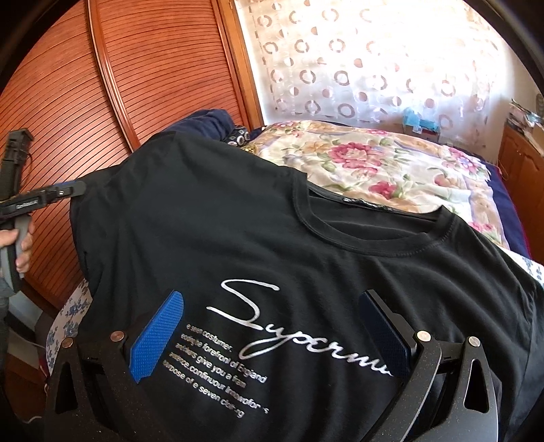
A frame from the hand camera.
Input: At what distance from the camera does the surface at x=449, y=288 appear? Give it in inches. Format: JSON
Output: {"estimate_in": 5.5}
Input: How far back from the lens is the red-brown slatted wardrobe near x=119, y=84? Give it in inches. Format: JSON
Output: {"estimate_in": 18.6}
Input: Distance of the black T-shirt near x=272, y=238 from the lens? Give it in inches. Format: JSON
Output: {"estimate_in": 8.5}
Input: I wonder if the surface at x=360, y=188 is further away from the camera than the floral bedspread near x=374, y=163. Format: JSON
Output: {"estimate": false}
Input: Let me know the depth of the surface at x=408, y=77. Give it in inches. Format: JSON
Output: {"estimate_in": 40.3}
